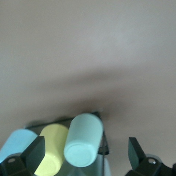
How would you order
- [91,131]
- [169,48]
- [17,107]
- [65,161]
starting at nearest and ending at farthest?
[91,131]
[65,161]
[169,48]
[17,107]

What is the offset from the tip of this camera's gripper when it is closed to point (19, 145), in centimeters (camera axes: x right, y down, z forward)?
(-14.3, 6.0, 14.0)

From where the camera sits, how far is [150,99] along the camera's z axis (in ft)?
1.230

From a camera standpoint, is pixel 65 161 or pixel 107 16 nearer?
pixel 65 161

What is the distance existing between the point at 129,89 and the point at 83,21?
0.213 m

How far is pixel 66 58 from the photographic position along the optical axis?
377 mm

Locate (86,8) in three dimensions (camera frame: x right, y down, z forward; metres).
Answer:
(-0.003, -0.193, 0.347)

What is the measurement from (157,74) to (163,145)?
211 mm

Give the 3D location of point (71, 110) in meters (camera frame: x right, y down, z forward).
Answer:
(-0.046, 0.065, 0.405)

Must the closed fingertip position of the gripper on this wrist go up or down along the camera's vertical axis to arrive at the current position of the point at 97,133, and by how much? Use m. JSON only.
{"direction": "down", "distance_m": 0.033}

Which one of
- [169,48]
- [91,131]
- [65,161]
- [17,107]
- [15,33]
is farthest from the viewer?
[17,107]

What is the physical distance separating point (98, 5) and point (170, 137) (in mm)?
407

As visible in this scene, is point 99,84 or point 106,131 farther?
point 106,131

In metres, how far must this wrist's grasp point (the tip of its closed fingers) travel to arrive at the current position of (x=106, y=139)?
0.265

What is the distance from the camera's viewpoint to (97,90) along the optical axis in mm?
385

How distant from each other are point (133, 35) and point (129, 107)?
0.191 meters

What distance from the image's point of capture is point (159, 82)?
0.363 metres

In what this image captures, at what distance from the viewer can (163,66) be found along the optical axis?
354mm

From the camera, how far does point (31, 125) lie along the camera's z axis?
16.85 inches

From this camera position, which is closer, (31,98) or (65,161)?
(65,161)

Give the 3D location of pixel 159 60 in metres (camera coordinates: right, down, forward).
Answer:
(0.184, -0.069, 0.352)

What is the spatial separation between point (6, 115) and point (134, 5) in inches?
18.05

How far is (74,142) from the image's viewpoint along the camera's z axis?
0.255 m

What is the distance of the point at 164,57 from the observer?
349 mm

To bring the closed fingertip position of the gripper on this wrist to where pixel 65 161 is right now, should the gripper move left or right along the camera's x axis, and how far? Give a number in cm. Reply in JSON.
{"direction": "left", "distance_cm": 5.0}

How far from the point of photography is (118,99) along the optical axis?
0.384m

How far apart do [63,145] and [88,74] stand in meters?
0.184
